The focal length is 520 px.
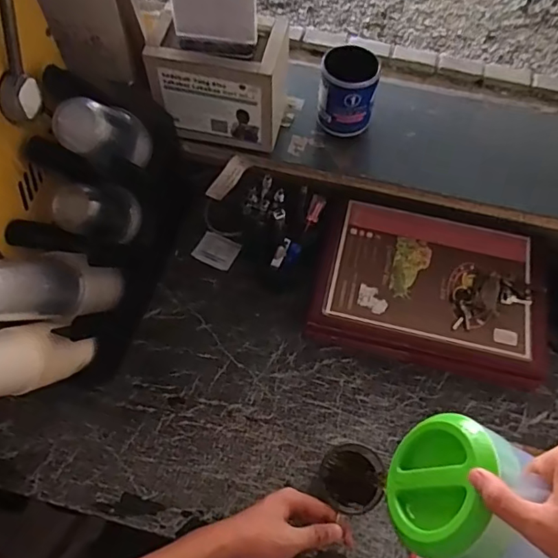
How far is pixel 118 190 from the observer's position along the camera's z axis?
69.5cm

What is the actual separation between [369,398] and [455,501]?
322mm

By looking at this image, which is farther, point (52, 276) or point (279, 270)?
point (279, 270)

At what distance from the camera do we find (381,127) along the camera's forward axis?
79.0 cm

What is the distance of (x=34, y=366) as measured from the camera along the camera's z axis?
57.9cm

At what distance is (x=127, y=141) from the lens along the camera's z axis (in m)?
0.686

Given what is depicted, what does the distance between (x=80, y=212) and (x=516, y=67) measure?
2537 millimetres

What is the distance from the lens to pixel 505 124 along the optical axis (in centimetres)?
73.6

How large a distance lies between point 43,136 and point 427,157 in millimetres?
518

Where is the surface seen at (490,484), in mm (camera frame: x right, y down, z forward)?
(167, 162, 406)

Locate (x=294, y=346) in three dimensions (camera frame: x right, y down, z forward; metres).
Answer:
(0.024, 0.104, 0.793)

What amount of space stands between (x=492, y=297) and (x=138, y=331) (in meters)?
0.535

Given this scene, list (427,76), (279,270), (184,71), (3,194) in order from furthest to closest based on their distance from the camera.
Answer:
(427,76), (279,270), (184,71), (3,194)

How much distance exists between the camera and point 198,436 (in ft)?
2.397

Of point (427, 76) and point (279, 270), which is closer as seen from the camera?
point (279, 270)

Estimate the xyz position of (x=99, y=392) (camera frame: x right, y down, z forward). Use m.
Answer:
(-0.263, 0.167, 0.758)

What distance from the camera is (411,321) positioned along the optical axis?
0.762 metres

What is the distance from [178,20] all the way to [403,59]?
83.80 inches

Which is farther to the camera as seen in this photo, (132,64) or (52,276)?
(132,64)

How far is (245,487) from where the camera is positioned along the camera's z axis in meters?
0.700

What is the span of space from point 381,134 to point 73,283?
1.607ft

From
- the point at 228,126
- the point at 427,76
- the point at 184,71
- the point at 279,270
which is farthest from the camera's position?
the point at 427,76

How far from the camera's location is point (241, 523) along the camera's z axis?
55.2cm
